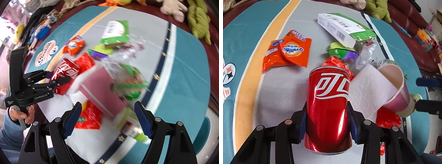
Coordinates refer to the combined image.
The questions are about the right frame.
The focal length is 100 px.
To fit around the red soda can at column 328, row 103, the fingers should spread 0.041 meters.
